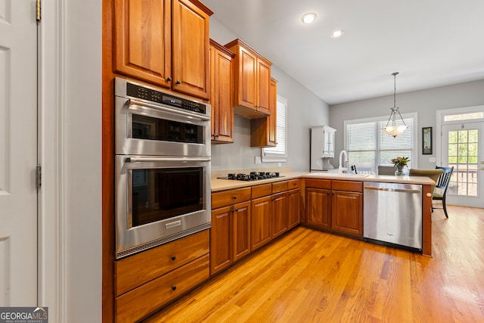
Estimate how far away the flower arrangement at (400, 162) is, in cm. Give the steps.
Opposite edges: (390, 161), (410, 160)
Physical size ≈ 33.6 cm
Size in pixels = √((410 - 390)² + (161 - 160)²) = 20 px
Focal length ≈ 200 px
Depth = focal length × physical size / size in pixels = 200 × 33.6 / 20 = 336.0 cm
